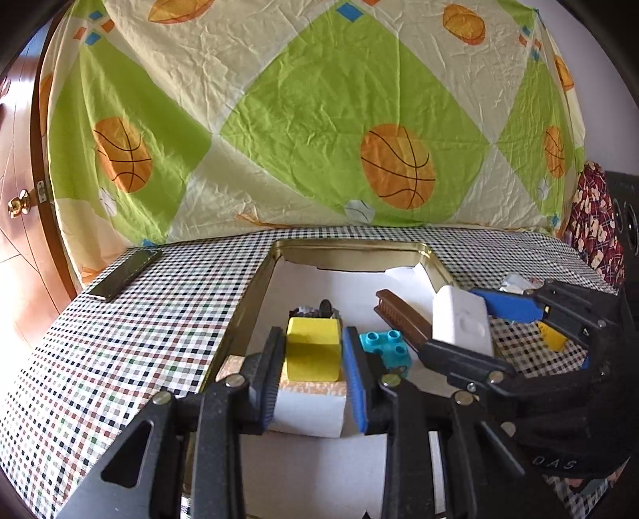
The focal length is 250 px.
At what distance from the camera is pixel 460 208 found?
1.423ft

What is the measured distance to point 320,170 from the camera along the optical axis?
389mm

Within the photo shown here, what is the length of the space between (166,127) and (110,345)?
356 mm

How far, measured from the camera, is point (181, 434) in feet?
0.197

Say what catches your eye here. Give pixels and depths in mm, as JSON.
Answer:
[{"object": "yellow cube", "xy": [312, 347], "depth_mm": 117}, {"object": "phone", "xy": [126, 274], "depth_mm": 324}, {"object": "gold-rimmed tin tray", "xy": [352, 244], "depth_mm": 304}, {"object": "blue stud brick", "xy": [385, 347], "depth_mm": 157}]

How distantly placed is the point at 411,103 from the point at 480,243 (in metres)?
0.304

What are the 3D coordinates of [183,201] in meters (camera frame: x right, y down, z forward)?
(-0.234, -0.130, 0.388)

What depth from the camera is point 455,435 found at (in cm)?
5.1

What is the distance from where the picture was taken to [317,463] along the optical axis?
11.6 cm

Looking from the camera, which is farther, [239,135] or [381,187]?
[381,187]

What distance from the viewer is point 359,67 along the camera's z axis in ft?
0.954

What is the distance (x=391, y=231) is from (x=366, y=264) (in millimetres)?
180

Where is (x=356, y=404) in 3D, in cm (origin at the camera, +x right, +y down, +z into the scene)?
(1.6, 4.6, 7.6)

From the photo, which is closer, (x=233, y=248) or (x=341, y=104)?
(x=341, y=104)

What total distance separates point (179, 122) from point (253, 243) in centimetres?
26.4

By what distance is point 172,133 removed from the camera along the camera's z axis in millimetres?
322

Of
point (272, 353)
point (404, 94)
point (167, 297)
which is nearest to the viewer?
point (272, 353)

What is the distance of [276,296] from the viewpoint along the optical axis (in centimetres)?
26.2
